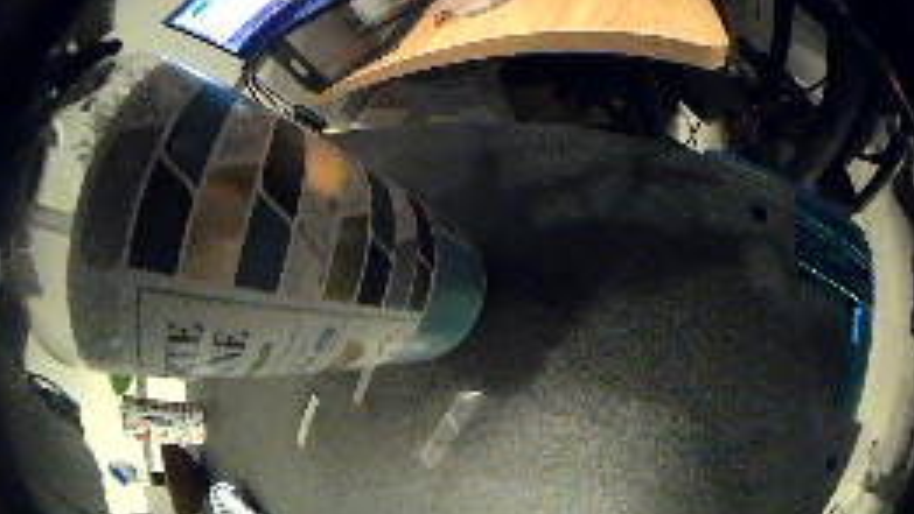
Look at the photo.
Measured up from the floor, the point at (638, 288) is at 0.0 inches.
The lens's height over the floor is 4.6 inches.
